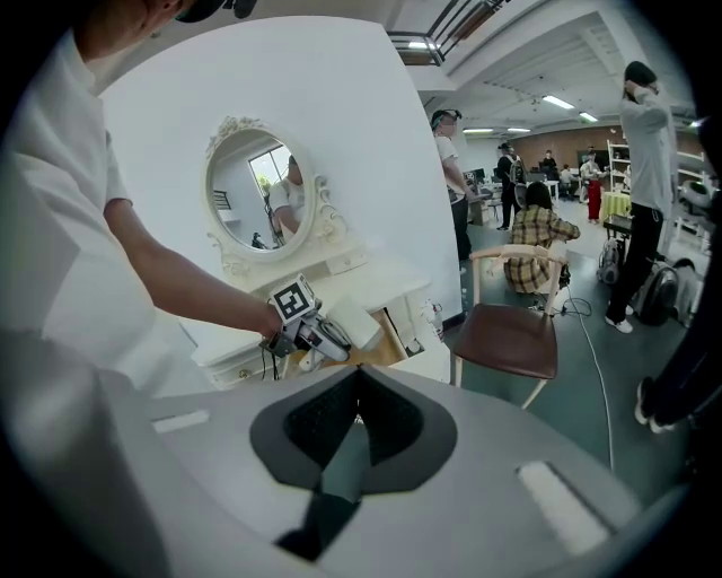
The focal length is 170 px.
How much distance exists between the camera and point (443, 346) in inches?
11.79

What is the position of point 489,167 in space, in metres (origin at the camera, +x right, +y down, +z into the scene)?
(3.410, -3.160, 3.404)

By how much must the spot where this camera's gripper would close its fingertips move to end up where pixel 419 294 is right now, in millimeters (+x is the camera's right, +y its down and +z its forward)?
(176, -27, 384)

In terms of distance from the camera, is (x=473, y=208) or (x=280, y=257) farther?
(x=473, y=208)

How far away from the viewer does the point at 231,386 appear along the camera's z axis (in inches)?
19.92

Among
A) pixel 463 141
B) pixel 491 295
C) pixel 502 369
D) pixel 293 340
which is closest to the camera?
pixel 293 340

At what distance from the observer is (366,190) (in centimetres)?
70.7

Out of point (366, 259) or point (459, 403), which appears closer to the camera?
point (459, 403)

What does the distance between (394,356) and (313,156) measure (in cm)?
81.0

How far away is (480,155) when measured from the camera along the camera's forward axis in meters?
3.258

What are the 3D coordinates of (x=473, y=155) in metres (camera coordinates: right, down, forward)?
(2.822, -3.301, 3.243)

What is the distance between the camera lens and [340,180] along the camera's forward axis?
26.31 inches

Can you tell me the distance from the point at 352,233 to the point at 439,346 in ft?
1.994

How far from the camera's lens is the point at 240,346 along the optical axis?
1.559ft

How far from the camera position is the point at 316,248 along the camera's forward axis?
76.6cm

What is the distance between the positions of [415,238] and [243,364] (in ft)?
3.039

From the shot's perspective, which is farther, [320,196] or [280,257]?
[280,257]

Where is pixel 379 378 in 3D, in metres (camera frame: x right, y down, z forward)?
(0.010, 0.051, 0.085)

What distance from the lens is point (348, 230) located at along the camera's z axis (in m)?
0.751

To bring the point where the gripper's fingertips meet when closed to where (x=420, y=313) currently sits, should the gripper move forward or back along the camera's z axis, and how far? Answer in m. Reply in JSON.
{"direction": "forward", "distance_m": 0.412}

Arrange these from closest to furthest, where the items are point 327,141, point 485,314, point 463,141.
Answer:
point 327,141 < point 485,314 < point 463,141

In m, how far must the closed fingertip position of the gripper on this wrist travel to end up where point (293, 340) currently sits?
0.239

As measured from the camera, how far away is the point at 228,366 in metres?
0.473

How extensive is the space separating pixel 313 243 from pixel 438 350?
67.1 centimetres

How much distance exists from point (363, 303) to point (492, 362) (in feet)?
1.679

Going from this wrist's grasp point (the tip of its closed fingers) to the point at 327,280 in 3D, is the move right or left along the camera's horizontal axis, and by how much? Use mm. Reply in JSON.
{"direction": "left", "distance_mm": 134}

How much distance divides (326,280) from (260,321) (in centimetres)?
41.2
